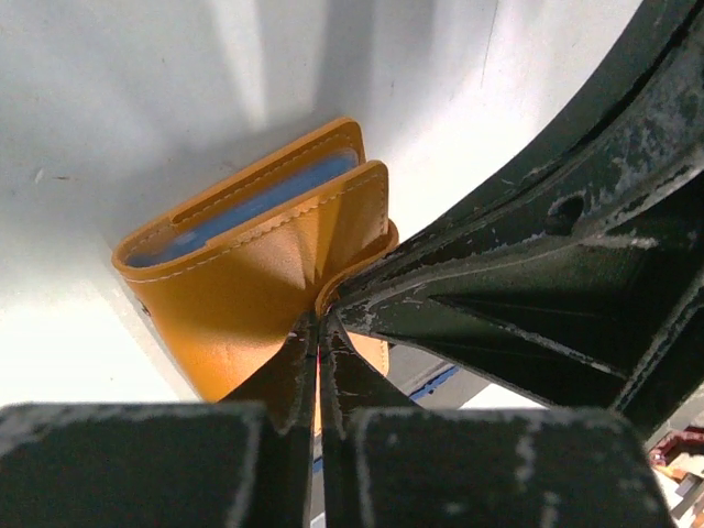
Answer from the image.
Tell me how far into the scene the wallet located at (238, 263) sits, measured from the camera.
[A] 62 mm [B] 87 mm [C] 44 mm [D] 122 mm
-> [D]
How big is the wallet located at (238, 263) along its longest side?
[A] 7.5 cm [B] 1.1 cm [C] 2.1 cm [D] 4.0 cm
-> [A]
